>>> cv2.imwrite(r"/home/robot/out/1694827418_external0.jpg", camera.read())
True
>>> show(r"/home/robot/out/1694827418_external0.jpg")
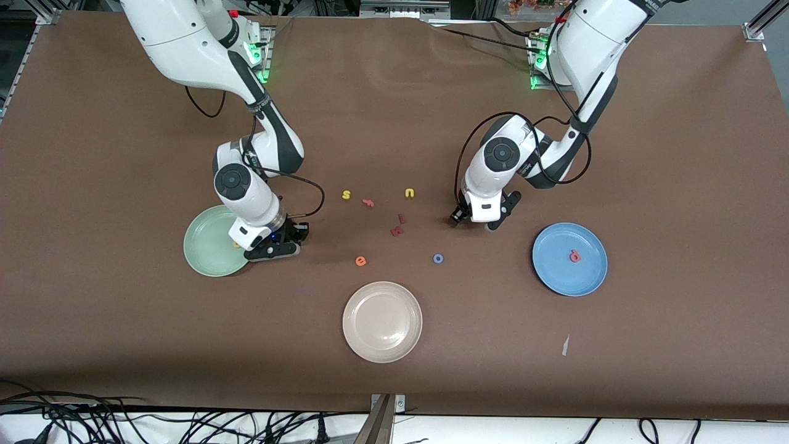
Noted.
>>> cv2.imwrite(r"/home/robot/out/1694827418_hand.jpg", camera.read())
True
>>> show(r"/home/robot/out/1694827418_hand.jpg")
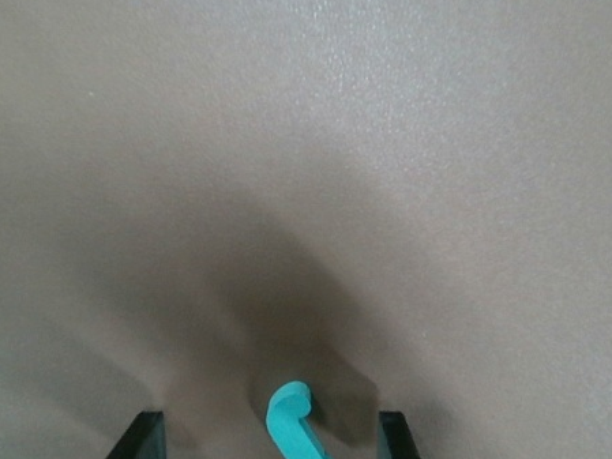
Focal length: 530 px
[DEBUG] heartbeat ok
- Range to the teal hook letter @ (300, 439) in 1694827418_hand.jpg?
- 15.1 centimeters
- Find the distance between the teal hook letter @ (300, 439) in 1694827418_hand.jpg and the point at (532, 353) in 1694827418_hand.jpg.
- 7.3 centimeters
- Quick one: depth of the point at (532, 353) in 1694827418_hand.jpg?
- 15.5 centimeters
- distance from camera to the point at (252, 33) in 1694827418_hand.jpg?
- 13.9 centimeters
